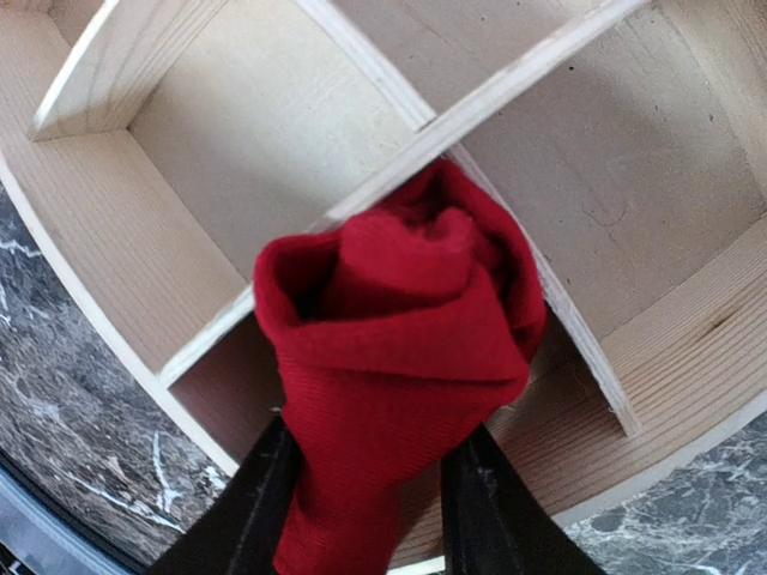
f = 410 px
1. To slide the wooden divided tray near (180, 134) away from the centre of the photo, which side of it should you push on, right or left?
right
2. If air were blown at the wooden divided tray near (180, 134) from the photo's middle outward, which way would the wooden divided tray near (180, 134) be pushed, left or right?
left
